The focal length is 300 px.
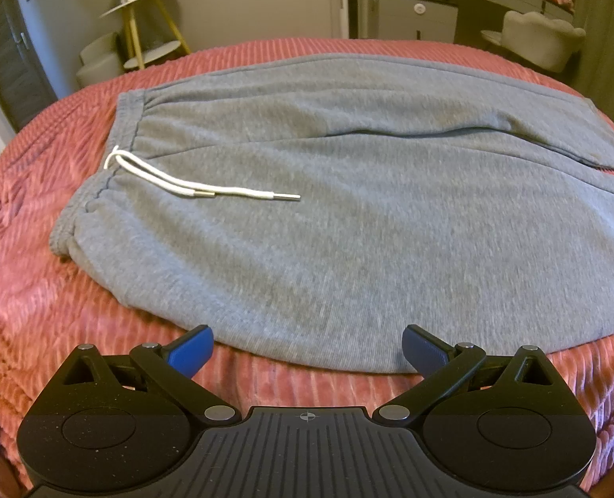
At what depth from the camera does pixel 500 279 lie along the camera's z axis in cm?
23.2

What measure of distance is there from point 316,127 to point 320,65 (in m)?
0.198

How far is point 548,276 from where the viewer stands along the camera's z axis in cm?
22.8

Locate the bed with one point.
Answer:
(48,310)

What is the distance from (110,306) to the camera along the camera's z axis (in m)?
0.251

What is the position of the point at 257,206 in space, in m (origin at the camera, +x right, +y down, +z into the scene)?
(-0.049, -0.042, 0.288)

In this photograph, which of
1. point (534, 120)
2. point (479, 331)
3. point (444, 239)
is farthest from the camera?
point (534, 120)

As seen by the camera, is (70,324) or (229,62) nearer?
(70,324)

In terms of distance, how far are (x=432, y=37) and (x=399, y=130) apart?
4.702ft

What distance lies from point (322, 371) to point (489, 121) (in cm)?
37.9

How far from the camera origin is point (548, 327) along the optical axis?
20.0cm

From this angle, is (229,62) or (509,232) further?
(229,62)

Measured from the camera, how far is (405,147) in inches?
12.83

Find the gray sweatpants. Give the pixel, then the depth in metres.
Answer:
(345, 231), 0.266 metres

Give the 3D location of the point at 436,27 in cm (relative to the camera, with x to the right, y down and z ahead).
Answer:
(68.1, -118.8, 114.6)

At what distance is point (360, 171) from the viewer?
307 millimetres

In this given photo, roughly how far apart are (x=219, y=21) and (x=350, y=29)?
35.41 inches

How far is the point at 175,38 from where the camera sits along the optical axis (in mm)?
1567

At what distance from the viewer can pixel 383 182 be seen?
0.982ft
